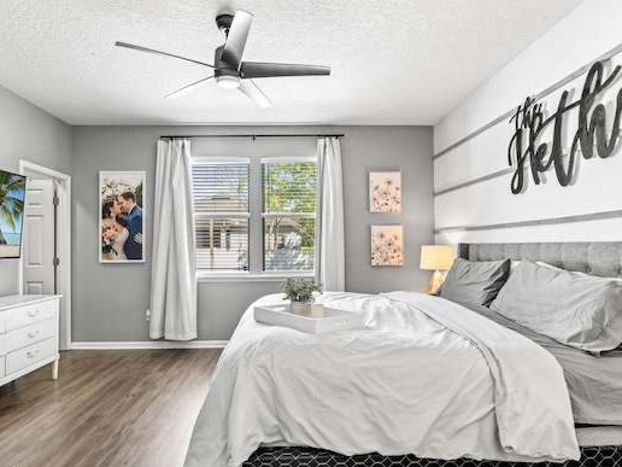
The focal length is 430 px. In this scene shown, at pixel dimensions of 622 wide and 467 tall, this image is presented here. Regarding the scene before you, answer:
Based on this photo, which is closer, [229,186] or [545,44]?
[545,44]

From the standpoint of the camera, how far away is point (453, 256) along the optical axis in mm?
4537

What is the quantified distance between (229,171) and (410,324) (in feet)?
11.4

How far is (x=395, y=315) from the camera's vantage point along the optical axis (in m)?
2.69

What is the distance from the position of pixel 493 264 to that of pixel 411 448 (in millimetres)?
1863

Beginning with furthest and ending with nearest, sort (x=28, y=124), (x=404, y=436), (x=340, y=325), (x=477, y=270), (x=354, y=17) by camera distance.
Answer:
(x=28, y=124) > (x=477, y=270) > (x=354, y=17) > (x=340, y=325) > (x=404, y=436)

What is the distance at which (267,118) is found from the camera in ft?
16.4

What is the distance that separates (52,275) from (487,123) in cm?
493

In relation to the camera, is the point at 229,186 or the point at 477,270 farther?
the point at 229,186

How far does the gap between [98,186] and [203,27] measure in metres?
2.98

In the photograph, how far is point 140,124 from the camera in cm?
513

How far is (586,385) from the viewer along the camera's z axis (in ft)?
6.15

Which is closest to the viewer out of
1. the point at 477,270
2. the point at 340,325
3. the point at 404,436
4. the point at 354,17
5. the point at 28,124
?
the point at 404,436

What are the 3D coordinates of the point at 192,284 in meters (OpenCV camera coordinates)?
(-1.40, 0.60, 4.99)

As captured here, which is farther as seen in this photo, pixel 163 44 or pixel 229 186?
pixel 229 186

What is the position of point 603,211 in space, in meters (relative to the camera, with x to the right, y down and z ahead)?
(1.67, -0.12, 2.52)

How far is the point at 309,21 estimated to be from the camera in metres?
2.88

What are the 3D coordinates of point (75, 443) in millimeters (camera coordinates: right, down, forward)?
(-1477, 1314, 2604)

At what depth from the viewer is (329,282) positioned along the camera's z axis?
5.04 metres

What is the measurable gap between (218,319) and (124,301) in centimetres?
116

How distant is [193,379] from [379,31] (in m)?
3.28

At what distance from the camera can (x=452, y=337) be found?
83.9 inches

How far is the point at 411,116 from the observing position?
498 cm
